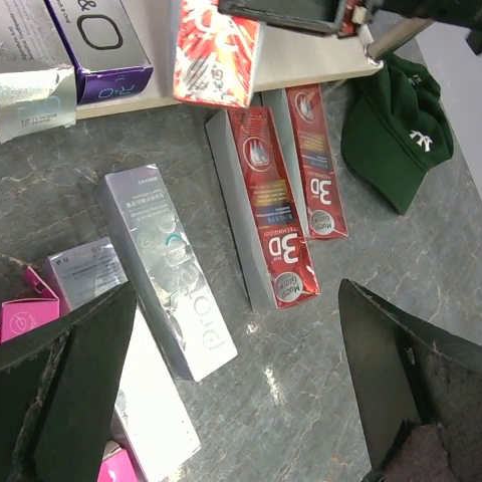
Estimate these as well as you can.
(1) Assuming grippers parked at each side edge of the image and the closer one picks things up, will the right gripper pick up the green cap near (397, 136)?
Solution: yes
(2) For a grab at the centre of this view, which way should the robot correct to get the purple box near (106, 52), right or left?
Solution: left
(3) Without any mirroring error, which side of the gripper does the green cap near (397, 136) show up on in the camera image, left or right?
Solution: right
